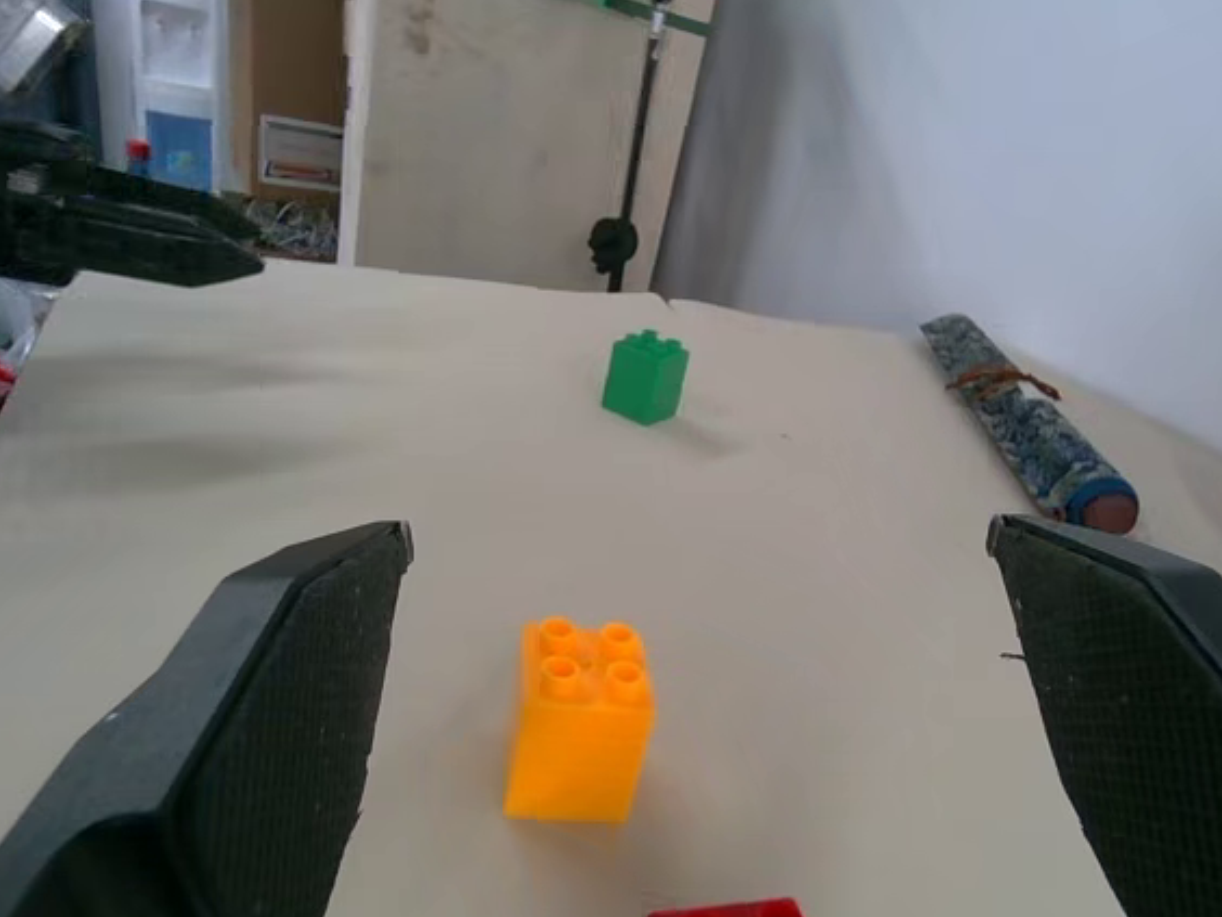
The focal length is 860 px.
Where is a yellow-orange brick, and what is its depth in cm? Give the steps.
Location: (586, 714)
Opposite edges: (574, 820), (593, 632)
Size in pixels = sqrt((593 - 574)^2 + (820 - 632)^2) = 189 px
Actual size: about 4.9 cm
Depth = focal length * actual size / size in pixels = 860 * 4.9 / 189 = 22.3 cm
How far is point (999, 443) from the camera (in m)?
0.570
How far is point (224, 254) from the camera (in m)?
0.343
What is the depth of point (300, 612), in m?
0.073
